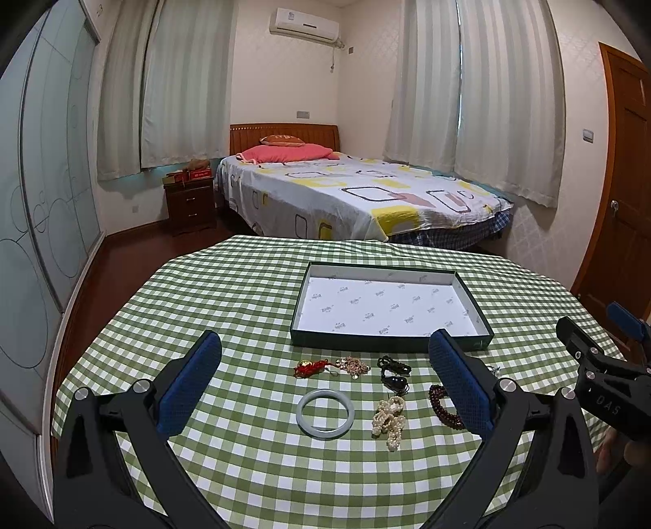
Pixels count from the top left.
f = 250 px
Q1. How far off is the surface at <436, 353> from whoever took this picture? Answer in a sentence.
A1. The estimated depth of the surface at <436, 353> from the camera is 0.10 m.

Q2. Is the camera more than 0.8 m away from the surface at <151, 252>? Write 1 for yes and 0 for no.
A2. 1

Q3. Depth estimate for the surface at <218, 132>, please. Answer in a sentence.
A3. From the viewpoint of this photo, the surface at <218, 132> is 2.02 m away.

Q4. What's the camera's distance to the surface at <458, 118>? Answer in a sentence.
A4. The photo places the surface at <458, 118> at a depth of 1.58 m.

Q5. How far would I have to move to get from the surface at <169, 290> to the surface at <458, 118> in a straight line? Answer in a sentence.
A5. The segment joining the surface at <169, 290> and the surface at <458, 118> has a length of 2.18 m.

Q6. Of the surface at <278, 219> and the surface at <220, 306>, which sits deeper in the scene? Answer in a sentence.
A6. From the camera's viewpoint, the farther of the surface at <278, 219> and the surface at <220, 306> is the surface at <278, 219>.

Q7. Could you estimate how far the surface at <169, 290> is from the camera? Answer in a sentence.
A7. The surface at <169, 290> has a depth from the camera of 0.46 m.

